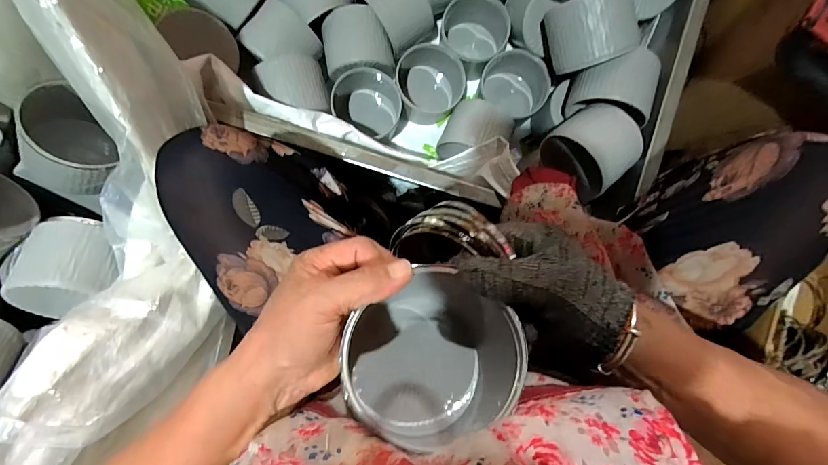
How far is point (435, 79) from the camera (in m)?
0.60
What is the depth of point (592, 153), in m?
0.48
